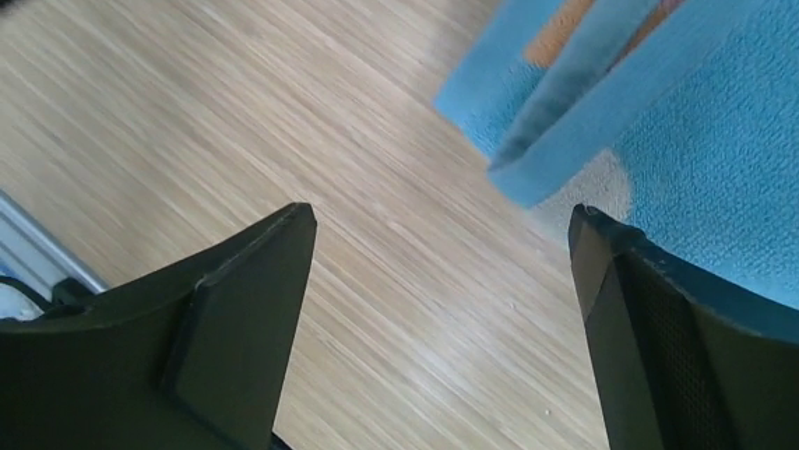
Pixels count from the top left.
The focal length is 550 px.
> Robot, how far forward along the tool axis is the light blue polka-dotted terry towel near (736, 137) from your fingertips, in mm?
14 millimetres
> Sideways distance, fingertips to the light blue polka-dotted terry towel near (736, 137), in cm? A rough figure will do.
right by 8 centimetres
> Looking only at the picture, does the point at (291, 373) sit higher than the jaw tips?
no
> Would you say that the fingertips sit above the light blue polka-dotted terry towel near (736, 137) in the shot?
no
